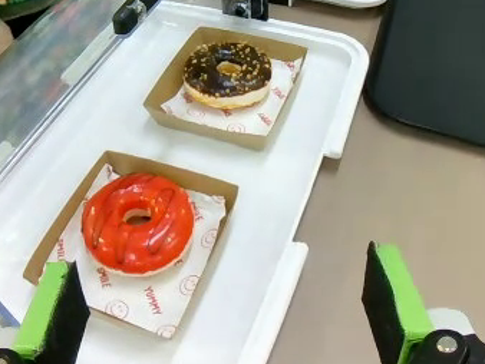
- After rotating the picture half a turn, is the chocolate donut located at column 227, row 73 on the right or left of the red-glazed donut located at column 137, row 219?
- Left
- If this photo were flipped vertically, which side would the black tray located at column 472, row 65 be on, left or right?
- Right
- If your gaze crosses the photo side to side and lands on the chocolate donut located at column 227, row 73 earlier than the red-glazed donut located at column 137, row 219, which edge is it heading toward, left or right?
- Left
